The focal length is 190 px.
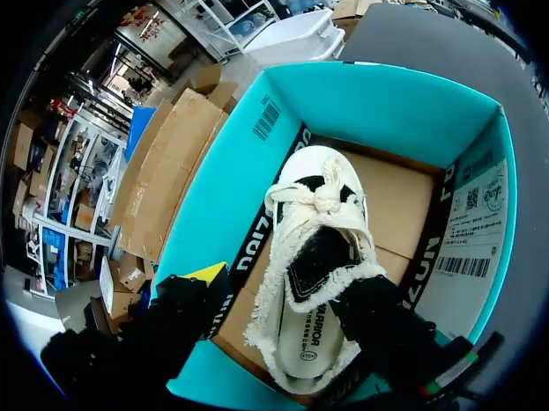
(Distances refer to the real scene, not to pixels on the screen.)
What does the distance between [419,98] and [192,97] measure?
0.490 meters

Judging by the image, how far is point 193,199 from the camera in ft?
0.468

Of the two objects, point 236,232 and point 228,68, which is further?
point 228,68

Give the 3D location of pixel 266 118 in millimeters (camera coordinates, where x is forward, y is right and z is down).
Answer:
(168, -8, -85)

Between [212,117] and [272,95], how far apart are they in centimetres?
35.8

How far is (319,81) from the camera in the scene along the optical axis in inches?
5.27

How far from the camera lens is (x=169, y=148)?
0.399 meters

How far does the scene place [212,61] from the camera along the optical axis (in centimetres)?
228.8

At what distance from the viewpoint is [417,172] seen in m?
0.179

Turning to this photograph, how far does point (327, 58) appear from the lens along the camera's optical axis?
0.538 m

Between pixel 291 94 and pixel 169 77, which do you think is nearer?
pixel 291 94

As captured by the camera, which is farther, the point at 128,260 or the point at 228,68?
the point at 228,68

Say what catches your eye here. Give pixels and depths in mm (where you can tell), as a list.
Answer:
- sneaker [315, 283]
- teal shoebox [382, 107]: 127 mm

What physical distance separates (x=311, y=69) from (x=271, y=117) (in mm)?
65

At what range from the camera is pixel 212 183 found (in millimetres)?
152

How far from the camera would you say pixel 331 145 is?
9.35 inches

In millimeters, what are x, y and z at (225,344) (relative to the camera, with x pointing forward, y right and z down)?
(222, -77, 217)

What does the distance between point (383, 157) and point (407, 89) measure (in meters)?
0.121
